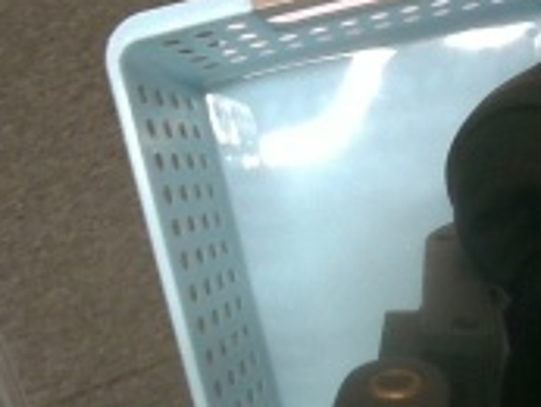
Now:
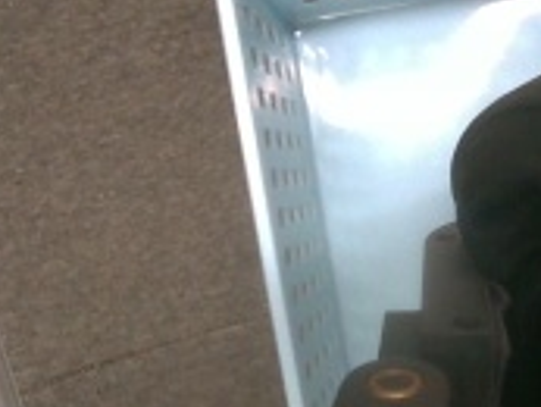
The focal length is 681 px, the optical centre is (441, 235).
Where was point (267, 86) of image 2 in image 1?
[167, 149]
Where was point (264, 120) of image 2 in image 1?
[163, 179]
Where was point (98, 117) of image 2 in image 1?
[88, 151]
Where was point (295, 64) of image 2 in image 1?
[204, 121]
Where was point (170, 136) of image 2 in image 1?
hidden
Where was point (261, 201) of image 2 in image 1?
[161, 250]
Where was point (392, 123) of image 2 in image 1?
[296, 165]
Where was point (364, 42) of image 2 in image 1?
[266, 95]
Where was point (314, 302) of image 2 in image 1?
[228, 327]
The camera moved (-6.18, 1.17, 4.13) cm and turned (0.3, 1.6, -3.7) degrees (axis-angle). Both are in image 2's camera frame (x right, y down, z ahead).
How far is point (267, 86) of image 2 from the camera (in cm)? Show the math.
Same point in image 1: (167, 149)
Lens distortion: small
Without the rotation = (167, 149) rotated by (-0.3, -1.6, 3.7) degrees = (151, 133)
Parallax in x = 151 - 267 = -116 px
Pixels from centre = 151 - 441 = -290 px
Depth = (focal length * move right - pixels from centre * move ahead) / parallax = (681 * (-6.18) - (-290) * 4.13) / (-116) = (-4208.58 - (-1197.7)) / (-116) = -3010.88 / (-116) = 26.0 cm
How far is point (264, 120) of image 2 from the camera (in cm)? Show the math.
Same point in image 1: (163, 179)
Lens distortion: small
Without the rotation = (163, 179) rotated by (-0.3, -1.6, 3.7) degrees = (145, 163)
Parallax in x = 145 - 264 = -119 px
Pixels from centre = 145 - 441 = -296 px
Depth = (focal length * move right - pixels from centre * move ahead) / parallax = (681 * (-6.18) - (-296) * 4.13) / (-119) = (-4208.58 - (-1222.48)) / (-119) = -2986.1 / (-119) = 25.1 cm
